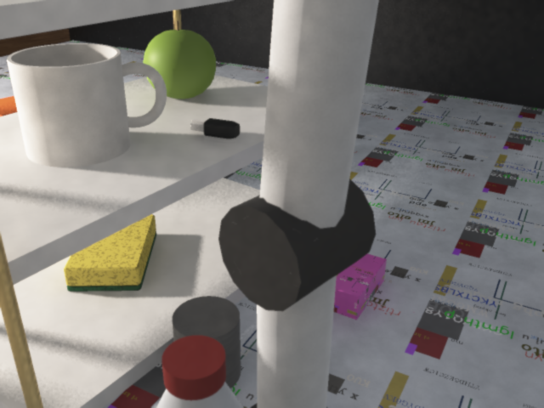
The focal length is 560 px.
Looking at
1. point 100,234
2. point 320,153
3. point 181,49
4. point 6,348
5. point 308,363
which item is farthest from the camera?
point 181,49

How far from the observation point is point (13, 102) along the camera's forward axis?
0.884 meters

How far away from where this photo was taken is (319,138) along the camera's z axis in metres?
0.262

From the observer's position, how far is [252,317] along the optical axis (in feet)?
1.831

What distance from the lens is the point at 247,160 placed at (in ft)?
1.715

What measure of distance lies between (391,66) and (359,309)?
2.821 ft

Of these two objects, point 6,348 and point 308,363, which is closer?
point 308,363

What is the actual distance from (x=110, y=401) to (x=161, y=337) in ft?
0.230

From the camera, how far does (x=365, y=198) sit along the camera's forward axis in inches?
12.43

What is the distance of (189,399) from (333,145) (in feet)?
0.445

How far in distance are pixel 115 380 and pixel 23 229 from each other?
0.504 ft

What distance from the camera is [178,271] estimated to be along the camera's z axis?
0.598 m

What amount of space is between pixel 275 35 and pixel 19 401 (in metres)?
0.356

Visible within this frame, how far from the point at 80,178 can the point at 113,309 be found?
14.9cm

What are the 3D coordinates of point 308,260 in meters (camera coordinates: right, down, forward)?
(0.018, 0.028, 0.280)

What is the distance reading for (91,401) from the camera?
44.2 cm

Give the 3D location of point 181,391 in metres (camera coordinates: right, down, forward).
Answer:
(-0.041, 0.086, 0.258)

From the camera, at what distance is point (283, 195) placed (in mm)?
281

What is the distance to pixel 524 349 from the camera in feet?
1.708

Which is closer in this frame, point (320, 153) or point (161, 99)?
point (320, 153)

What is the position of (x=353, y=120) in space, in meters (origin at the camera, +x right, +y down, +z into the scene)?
(0.038, -0.040, 0.266)

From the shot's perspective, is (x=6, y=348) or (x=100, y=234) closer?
(x=100, y=234)

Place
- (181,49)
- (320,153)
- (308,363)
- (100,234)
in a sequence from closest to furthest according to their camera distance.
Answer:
(320,153), (308,363), (100,234), (181,49)
